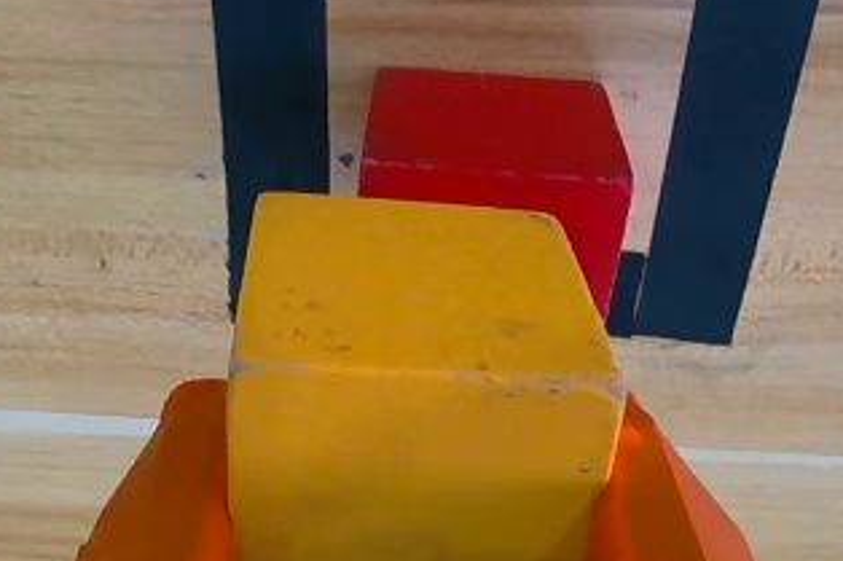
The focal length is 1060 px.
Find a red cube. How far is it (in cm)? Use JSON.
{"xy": [498, 162], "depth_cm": 15.6}
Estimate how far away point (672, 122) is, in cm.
18.7
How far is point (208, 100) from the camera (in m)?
0.192
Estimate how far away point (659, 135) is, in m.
0.188
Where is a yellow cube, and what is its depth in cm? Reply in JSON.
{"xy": [425, 420], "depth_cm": 11.6}
